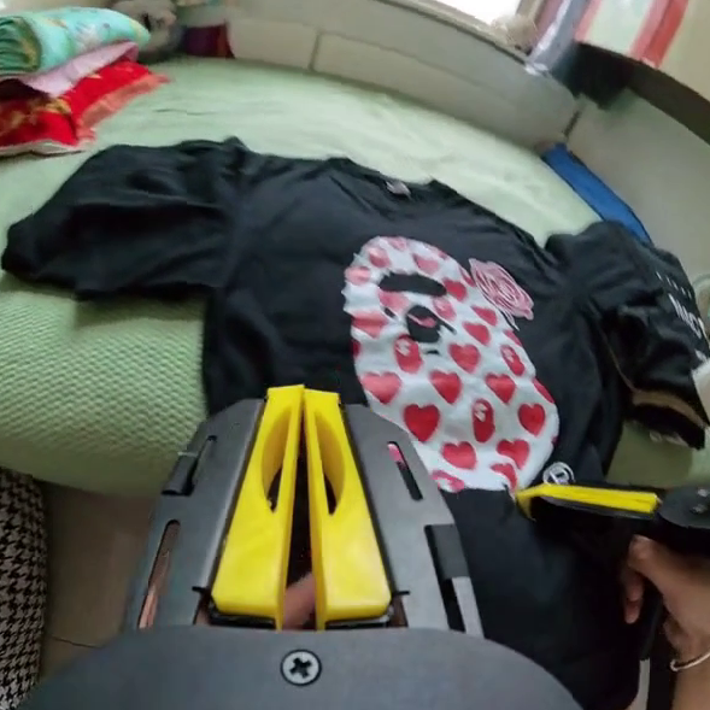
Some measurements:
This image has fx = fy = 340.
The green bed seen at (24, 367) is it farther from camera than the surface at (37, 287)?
No
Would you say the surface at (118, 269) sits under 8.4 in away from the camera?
No
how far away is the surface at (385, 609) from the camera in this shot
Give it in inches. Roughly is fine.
Roughly 2 in
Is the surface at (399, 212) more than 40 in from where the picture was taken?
No
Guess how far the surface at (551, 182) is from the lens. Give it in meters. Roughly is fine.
Roughly 1.21 m
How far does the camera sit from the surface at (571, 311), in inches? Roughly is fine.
Roughly 20 in
